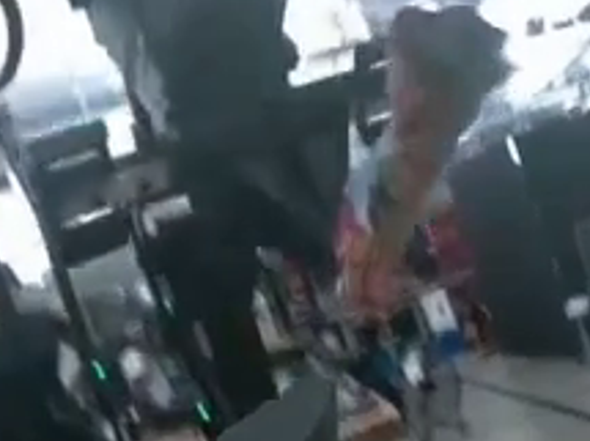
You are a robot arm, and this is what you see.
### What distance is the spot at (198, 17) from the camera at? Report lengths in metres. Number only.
0.37

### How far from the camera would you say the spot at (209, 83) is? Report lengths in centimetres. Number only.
38

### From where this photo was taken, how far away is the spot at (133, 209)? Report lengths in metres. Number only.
0.38

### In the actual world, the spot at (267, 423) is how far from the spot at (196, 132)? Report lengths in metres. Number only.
0.28

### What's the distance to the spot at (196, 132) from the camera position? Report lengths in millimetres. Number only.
365

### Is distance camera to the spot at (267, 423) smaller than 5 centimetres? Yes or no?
No

